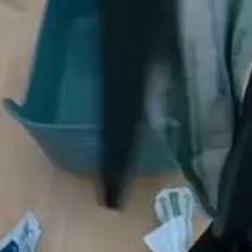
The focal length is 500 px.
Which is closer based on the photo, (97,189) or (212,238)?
(212,238)

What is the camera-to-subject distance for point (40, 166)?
0.405 m

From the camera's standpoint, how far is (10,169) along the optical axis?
1.334 ft

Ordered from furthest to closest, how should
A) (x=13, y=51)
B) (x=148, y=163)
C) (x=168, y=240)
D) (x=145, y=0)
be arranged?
1. (x=13, y=51)
2. (x=148, y=163)
3. (x=168, y=240)
4. (x=145, y=0)

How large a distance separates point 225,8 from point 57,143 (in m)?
0.276

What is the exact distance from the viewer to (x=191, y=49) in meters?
0.097

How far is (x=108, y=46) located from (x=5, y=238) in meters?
0.301

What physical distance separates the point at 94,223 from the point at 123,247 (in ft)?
0.099

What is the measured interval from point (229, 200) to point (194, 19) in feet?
0.117

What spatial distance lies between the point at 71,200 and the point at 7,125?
0.096 meters

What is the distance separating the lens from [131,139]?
3.40 inches

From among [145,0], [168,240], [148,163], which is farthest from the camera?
[148,163]

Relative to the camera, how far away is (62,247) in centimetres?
36.0

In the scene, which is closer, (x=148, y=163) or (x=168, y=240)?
(x=168, y=240)

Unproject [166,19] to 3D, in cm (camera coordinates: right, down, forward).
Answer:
(0.8, -2.0, 9.2)

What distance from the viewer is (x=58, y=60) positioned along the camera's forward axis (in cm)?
45.4

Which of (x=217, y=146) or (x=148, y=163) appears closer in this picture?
(x=217, y=146)

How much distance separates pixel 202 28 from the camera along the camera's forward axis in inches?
3.81

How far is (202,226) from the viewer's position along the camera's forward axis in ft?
1.172

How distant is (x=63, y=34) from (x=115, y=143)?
15.58 inches

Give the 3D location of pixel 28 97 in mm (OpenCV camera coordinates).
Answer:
(-73, -21, 390)

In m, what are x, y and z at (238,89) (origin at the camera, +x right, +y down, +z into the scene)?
(0.023, -0.007, 0.099)

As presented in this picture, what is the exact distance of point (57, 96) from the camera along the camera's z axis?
44.2 centimetres
